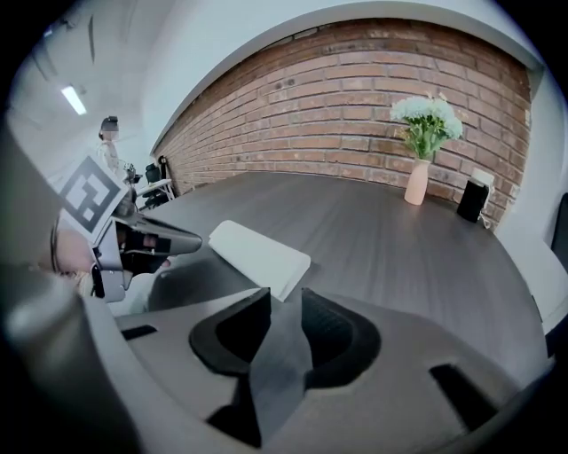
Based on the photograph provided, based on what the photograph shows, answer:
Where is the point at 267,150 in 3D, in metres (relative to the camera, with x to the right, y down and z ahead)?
(-0.098, -0.403, 0.687)

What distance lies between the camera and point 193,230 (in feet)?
0.908

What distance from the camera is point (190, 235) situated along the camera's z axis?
17.3 cm

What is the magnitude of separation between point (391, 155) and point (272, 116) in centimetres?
57.1

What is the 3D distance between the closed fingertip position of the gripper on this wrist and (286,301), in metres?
0.047

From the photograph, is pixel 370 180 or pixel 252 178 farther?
pixel 252 178

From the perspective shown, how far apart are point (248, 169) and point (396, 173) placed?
2.672 ft

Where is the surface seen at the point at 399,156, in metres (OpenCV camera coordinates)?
(0.417, -0.243, 0.370)

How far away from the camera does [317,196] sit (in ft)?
1.237

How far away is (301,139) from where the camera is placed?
0.559 metres

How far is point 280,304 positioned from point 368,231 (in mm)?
197

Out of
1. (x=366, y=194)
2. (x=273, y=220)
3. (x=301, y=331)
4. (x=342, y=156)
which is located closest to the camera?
(x=301, y=331)

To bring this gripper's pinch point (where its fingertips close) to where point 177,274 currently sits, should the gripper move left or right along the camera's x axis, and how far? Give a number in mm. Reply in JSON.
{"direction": "left", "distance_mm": 165}

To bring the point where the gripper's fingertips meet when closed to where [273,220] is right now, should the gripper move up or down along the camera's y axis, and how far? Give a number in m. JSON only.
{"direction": "up", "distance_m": 0.059}

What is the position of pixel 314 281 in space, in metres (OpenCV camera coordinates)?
(0.036, 0.072, 0.156)

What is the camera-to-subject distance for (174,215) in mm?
367

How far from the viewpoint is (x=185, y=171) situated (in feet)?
4.974

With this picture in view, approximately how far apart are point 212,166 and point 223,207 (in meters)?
0.961

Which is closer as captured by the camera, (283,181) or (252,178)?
(283,181)

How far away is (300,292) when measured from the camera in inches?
5.71

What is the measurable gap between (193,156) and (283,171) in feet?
3.908

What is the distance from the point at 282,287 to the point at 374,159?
553 millimetres

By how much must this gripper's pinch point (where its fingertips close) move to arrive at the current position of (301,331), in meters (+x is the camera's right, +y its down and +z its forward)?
(0.022, 0.052, 0.002)

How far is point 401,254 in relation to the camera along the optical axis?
170 millimetres

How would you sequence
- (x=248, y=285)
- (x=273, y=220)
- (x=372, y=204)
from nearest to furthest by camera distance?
(x=248, y=285) → (x=273, y=220) → (x=372, y=204)

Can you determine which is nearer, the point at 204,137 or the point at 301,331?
the point at 301,331

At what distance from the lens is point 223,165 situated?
0.977m
